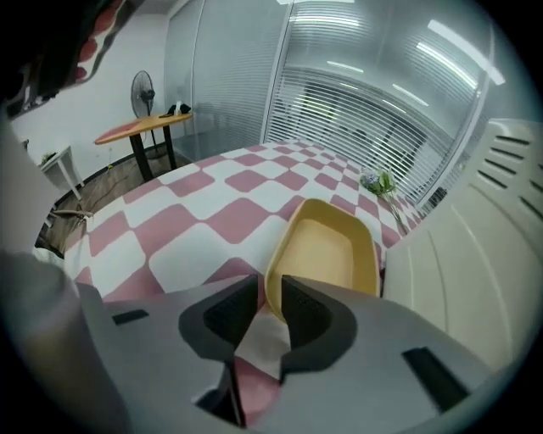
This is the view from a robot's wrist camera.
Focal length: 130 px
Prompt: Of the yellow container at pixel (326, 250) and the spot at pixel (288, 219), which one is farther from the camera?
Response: The spot at pixel (288, 219)

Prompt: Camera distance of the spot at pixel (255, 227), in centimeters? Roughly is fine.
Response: 18 centimeters

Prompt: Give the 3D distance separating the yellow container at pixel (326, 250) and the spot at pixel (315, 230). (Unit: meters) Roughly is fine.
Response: 0.03 meters

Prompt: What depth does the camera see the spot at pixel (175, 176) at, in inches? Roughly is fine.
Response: 9 inches

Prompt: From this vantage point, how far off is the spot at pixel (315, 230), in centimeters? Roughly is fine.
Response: 19 centimeters

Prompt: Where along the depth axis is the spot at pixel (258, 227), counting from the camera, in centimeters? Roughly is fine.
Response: 18 centimeters

